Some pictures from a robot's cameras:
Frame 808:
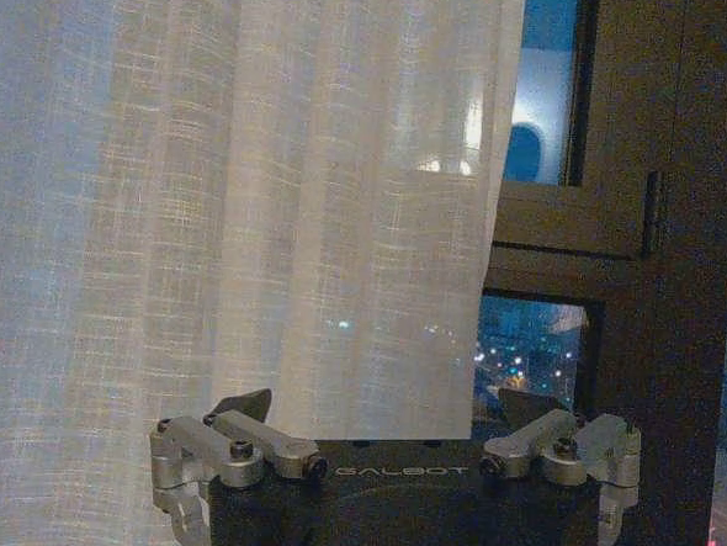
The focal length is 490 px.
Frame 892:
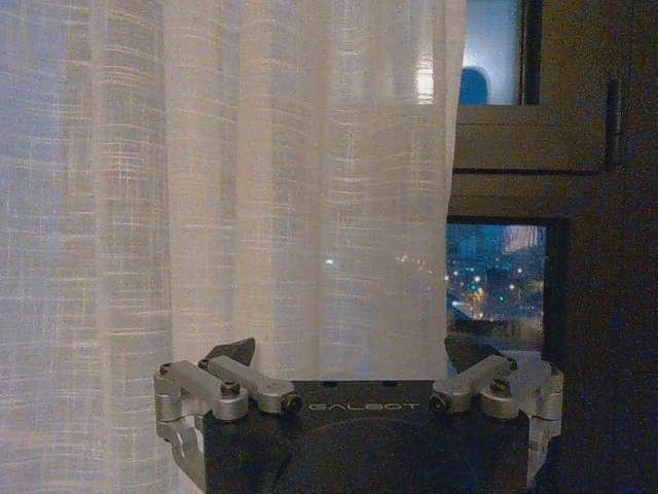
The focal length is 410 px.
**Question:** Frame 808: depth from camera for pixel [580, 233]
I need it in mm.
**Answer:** 466 mm

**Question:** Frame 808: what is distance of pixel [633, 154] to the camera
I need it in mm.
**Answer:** 467 mm

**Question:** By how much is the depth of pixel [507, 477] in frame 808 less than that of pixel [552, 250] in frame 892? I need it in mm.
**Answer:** 270 mm

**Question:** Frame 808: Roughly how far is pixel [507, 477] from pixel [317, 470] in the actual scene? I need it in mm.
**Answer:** 47 mm

